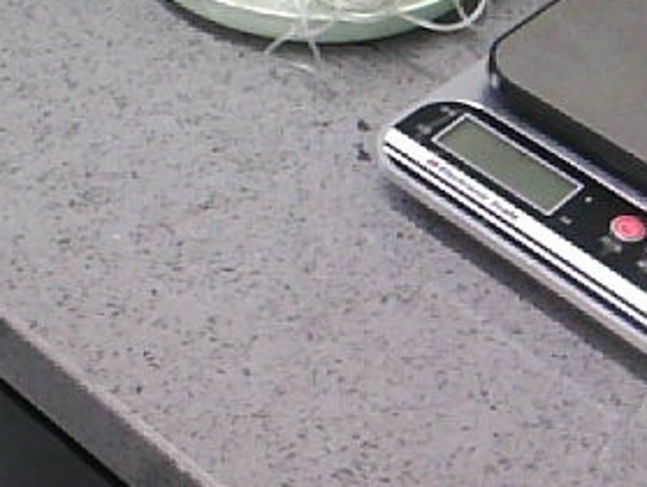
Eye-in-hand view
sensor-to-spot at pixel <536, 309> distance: 40 cm
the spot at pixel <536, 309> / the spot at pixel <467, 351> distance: 3 cm
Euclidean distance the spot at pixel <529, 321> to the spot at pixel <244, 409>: 11 cm
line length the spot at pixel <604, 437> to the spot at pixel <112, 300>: 17 cm
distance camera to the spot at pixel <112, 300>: 39 cm
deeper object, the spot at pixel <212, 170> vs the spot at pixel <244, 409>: the spot at pixel <212, 170>
